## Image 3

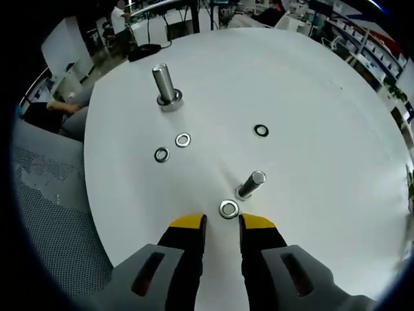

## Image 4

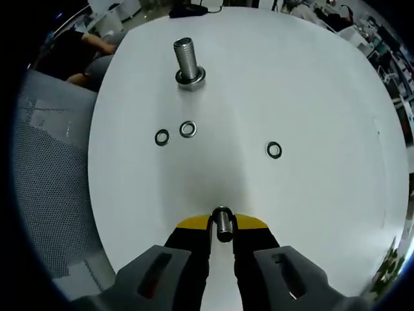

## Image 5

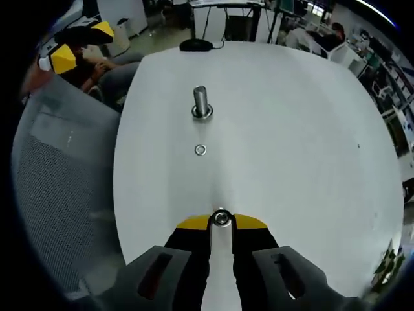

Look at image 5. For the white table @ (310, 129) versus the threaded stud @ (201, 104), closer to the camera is the threaded stud.
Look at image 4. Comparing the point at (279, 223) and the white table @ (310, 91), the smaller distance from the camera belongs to the point at (279, 223).
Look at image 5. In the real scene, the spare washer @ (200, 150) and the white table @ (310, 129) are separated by 23.3cm, point to point.
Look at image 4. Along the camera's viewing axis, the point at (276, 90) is 15.7cm out.
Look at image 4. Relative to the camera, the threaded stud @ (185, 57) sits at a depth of 10.7cm.
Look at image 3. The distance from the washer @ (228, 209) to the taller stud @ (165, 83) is 15.8cm.
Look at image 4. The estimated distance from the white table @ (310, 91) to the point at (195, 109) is 17.6cm.
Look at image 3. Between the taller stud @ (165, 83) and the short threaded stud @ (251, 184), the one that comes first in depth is the short threaded stud.
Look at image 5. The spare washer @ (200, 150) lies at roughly 21.9cm from the camera.
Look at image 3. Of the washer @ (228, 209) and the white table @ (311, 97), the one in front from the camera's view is the washer.
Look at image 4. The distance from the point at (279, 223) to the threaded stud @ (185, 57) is 19.7cm.
